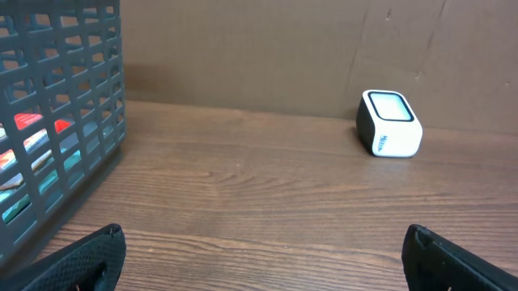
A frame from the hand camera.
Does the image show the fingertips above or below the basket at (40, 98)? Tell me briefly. The fingertips appear below the basket at (40, 98) in the image.
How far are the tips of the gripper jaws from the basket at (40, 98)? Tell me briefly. The straight-line distance between the gripper tips and the basket at (40, 98) is 242 mm.
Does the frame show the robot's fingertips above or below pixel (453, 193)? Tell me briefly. The robot's fingertips appear below pixel (453, 193) in the frame.
